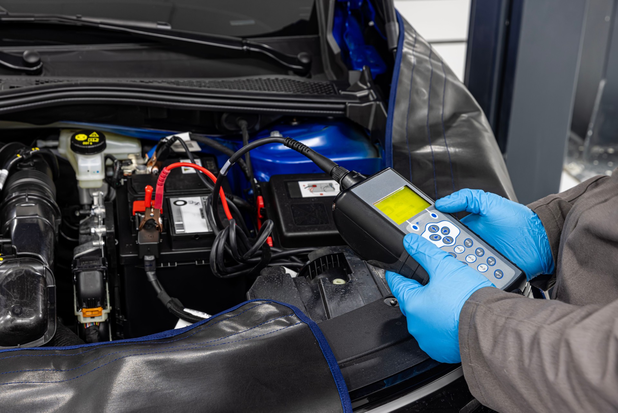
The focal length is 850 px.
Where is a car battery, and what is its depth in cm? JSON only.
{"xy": [170, 252], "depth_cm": 115.3}
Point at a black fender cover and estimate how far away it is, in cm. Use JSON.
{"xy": [439, 125], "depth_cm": 131.8}
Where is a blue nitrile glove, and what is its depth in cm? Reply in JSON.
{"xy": [435, 298], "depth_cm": 94.2}
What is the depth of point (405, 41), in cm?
133.9
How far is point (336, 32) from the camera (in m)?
1.487
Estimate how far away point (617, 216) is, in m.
0.918
